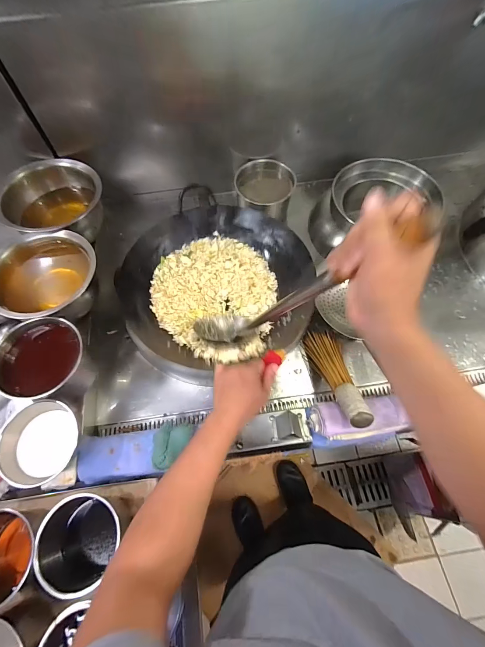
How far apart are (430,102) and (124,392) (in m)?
1.411

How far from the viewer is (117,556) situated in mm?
294

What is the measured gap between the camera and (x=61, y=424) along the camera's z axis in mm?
583

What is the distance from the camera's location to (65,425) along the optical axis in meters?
0.581

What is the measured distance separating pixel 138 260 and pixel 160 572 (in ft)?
1.921

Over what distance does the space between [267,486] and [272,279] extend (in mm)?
987

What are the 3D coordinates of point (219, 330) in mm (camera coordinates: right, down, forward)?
(-57, 21, 684)

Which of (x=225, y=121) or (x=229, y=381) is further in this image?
(x=225, y=121)

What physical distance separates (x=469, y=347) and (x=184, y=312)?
78.5cm

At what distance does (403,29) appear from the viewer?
0.942m

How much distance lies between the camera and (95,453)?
0.634 m

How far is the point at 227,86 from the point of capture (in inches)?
37.06

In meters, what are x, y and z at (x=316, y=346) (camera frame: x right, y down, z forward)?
(0.197, 0.066, 0.776)

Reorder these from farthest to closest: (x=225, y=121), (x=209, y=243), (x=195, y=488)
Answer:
(x=225, y=121) > (x=209, y=243) > (x=195, y=488)

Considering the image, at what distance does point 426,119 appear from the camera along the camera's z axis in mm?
1112

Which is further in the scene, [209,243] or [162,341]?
[209,243]

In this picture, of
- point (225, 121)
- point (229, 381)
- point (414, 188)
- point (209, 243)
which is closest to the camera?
point (229, 381)

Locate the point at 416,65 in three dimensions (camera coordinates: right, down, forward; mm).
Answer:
(564, -832, 1006)

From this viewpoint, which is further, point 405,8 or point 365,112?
point 365,112

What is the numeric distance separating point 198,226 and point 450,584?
1584 mm

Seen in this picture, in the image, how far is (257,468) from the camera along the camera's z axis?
1273mm

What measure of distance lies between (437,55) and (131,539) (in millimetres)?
1471

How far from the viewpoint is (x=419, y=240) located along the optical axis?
240 millimetres
